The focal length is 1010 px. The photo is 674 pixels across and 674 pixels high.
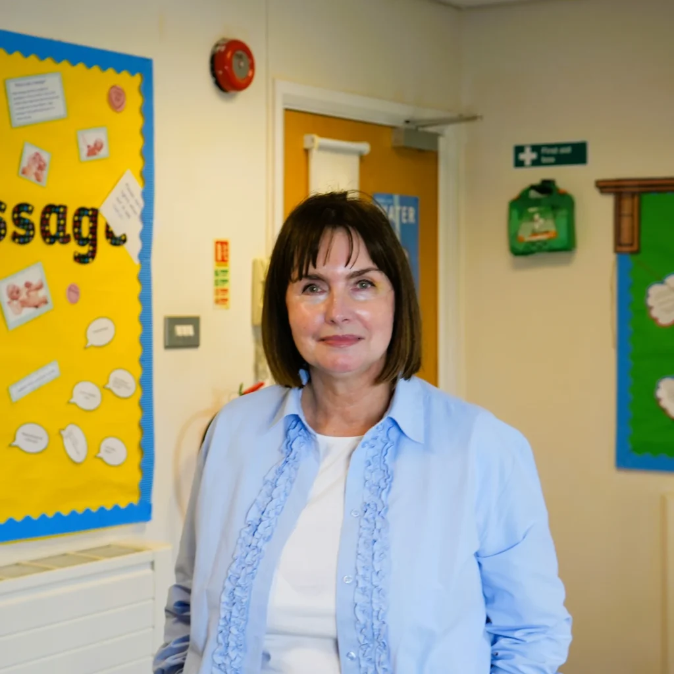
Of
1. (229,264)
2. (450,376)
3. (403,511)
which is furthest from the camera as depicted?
(450,376)

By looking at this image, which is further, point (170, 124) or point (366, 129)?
point (366, 129)

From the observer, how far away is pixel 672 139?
10.7ft

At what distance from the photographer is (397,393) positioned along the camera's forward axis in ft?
4.68

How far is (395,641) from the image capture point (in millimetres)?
1261

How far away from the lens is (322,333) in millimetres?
1408

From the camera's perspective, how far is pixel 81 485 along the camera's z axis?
2.41 meters

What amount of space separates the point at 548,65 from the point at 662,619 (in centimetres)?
189

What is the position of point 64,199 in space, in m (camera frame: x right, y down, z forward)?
(-0.64, -0.32, 2.35)

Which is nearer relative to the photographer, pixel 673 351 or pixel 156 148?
pixel 156 148

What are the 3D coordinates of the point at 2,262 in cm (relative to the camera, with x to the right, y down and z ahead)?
(-74, -16, 223)

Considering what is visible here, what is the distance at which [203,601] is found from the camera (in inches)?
54.6

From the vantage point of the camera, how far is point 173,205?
264 centimetres

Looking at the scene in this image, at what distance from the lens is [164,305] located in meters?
2.62

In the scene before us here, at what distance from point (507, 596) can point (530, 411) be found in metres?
2.23

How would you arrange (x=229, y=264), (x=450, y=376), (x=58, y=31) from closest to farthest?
(x=58, y=31) → (x=229, y=264) → (x=450, y=376)

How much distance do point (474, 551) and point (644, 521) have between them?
85.9 inches

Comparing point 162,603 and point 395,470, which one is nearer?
point 395,470

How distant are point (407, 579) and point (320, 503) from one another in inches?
6.6

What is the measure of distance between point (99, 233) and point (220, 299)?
44cm

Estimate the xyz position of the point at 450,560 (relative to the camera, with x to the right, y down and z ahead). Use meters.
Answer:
(0.15, 0.29, 1.30)

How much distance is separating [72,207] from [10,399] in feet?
1.56

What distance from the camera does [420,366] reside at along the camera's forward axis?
150cm
